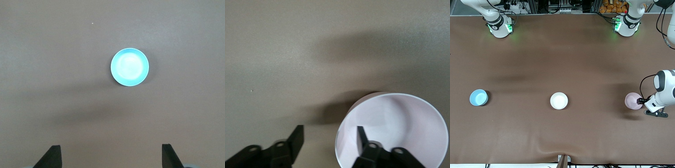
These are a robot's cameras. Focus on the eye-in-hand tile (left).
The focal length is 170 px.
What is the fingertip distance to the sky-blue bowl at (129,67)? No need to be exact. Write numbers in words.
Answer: forty-three centimetres
